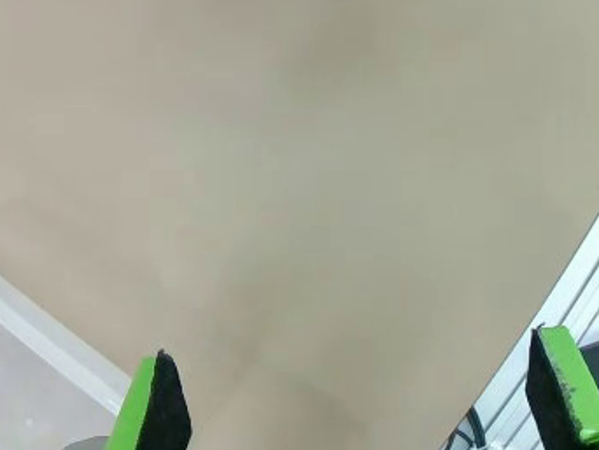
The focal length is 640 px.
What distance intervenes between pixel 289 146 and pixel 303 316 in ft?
0.402

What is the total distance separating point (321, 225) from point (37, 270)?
8.47 inches

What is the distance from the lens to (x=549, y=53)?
45.1 centimetres

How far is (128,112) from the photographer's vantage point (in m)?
0.448

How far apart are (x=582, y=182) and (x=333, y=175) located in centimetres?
19.3

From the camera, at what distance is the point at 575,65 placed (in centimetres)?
45.2

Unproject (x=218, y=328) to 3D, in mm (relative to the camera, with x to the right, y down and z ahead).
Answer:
(-59, 75, 454)

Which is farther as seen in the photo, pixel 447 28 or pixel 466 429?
pixel 466 429

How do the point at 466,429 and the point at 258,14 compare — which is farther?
the point at 466,429

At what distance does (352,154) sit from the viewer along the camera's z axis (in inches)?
17.78

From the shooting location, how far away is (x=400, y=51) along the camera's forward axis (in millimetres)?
450

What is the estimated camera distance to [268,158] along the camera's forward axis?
45.1 cm

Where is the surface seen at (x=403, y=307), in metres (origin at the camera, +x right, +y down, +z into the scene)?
(0.075, 0.061, 0.456)

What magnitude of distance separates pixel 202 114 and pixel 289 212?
3.73 inches

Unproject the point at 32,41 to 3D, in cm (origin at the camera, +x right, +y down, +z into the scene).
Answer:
(-20.7, -13.8, 44.4)

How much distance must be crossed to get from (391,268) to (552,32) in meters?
0.222

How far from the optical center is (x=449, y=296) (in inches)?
17.97

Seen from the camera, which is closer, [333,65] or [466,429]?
[333,65]

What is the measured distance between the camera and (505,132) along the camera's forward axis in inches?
17.83

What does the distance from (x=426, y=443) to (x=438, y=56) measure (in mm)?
292

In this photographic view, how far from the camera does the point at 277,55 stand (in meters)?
0.448
